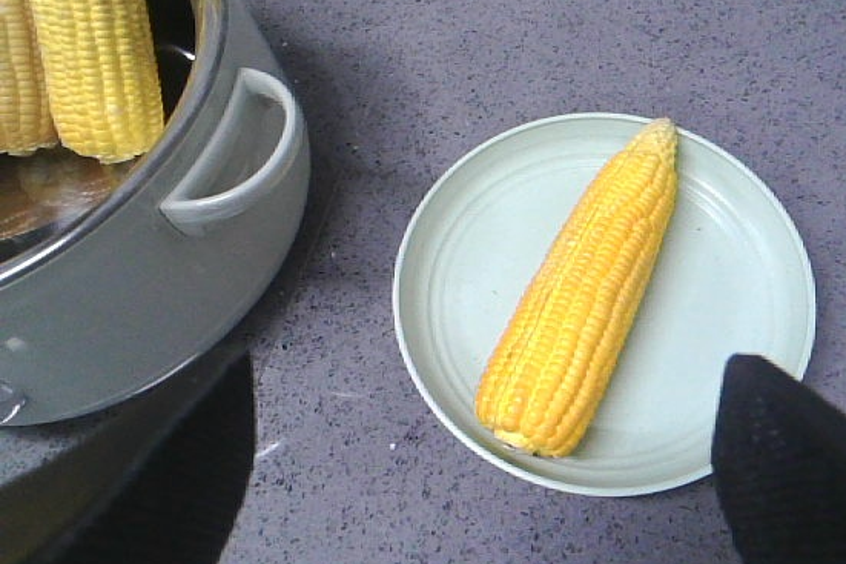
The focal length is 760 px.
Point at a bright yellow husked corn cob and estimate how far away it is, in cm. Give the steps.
Pixel: (555, 357)
Opposite edges: (545, 259), (638, 306)
Apparent size = √((638 - 545)² + (306 - 259)²) = 104 px
Real size ≈ 4.8 cm
Depth = focal length × real size / apparent size = 760 × 4.8 / 104 = 35.1 cm
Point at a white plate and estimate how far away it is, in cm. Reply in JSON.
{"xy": [731, 288], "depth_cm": 37.4}
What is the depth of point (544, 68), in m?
0.474
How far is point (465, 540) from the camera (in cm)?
33.8
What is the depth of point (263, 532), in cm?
34.8
